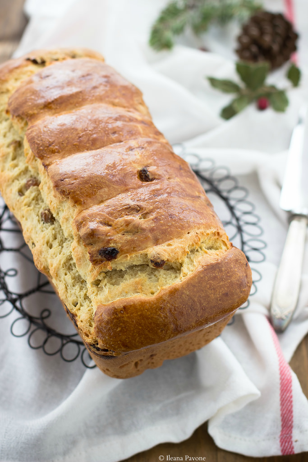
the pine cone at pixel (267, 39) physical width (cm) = 6.0
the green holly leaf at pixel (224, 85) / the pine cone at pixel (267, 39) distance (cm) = 6.6
